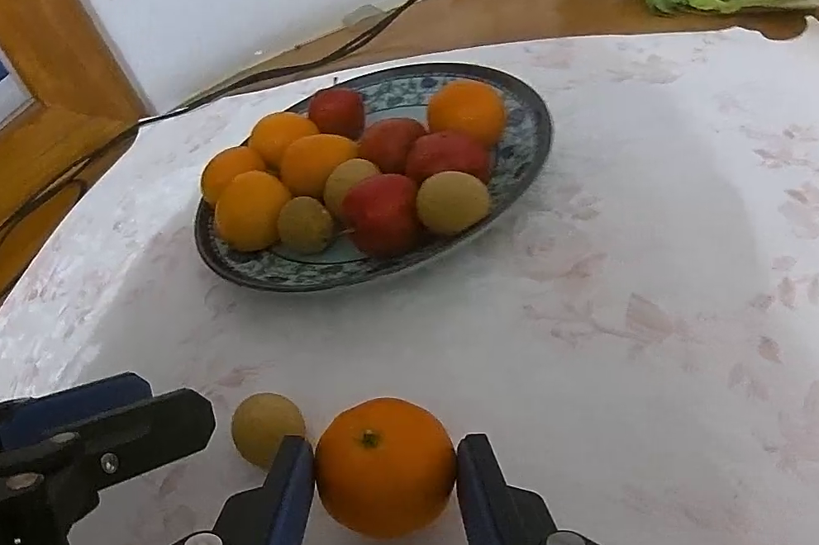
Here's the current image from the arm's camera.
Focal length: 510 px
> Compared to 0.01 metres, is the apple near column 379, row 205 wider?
Yes
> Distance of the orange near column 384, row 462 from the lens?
0.110 metres
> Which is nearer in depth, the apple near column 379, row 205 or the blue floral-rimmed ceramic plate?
The apple
